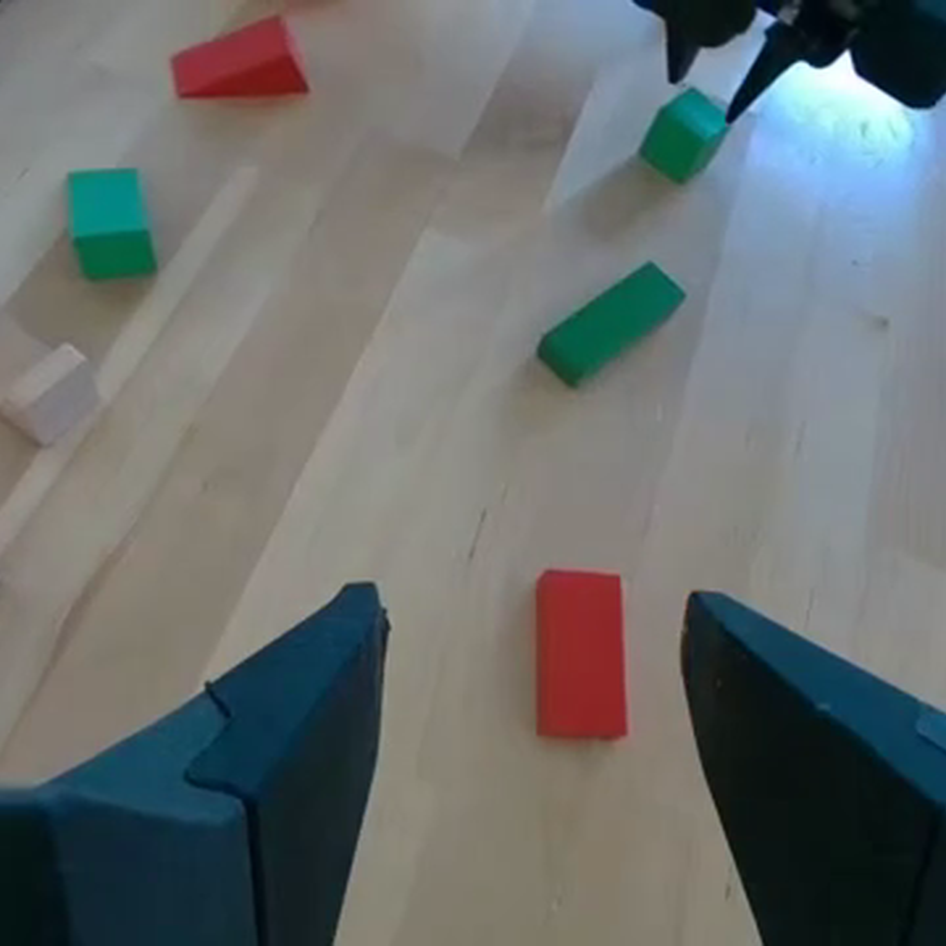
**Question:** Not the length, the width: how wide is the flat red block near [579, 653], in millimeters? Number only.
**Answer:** 33

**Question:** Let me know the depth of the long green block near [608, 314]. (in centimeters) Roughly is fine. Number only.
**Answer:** 39

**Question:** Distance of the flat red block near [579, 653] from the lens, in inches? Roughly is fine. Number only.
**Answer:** 13

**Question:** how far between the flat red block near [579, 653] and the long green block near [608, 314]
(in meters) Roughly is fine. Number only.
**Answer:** 0.16

